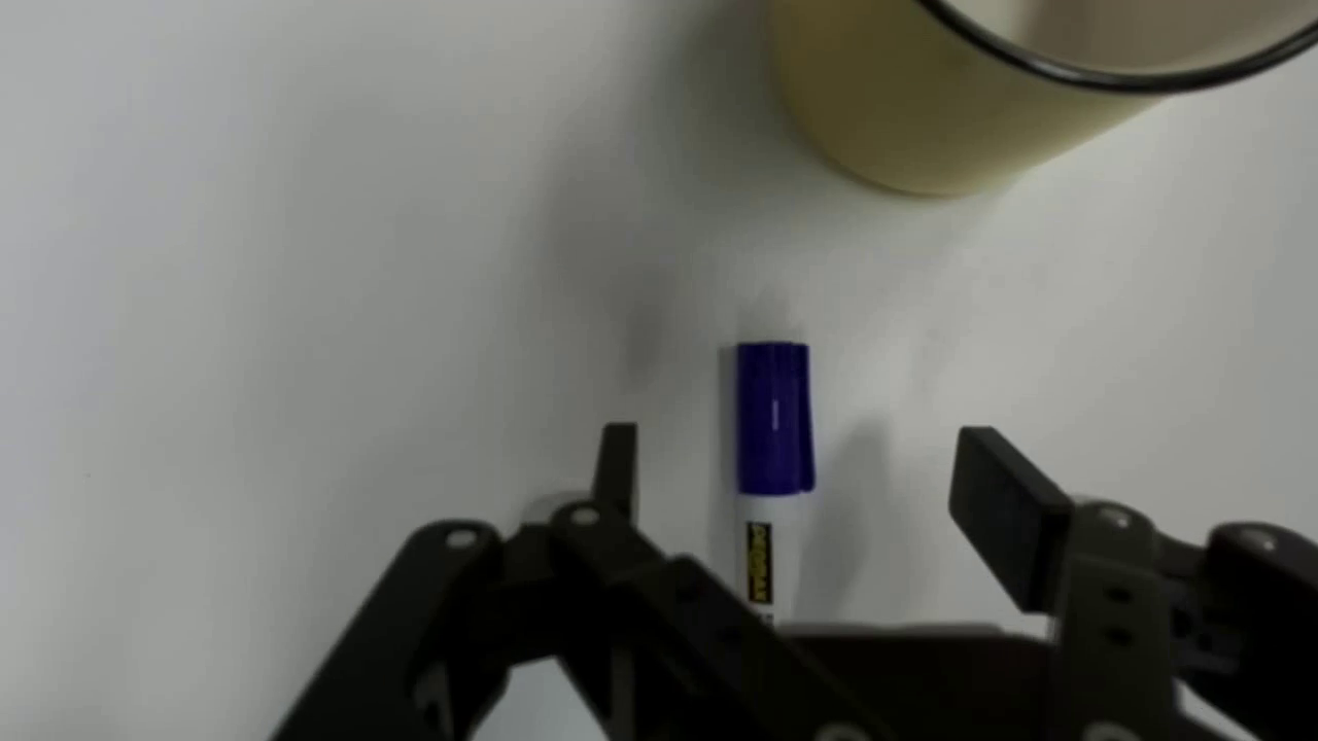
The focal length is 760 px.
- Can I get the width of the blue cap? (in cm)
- About 1.8 centimetres.
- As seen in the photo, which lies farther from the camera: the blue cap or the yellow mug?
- The blue cap.
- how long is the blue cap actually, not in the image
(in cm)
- About 3.8 centimetres.
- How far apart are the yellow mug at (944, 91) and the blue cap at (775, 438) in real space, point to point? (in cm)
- About 8.7 centimetres.
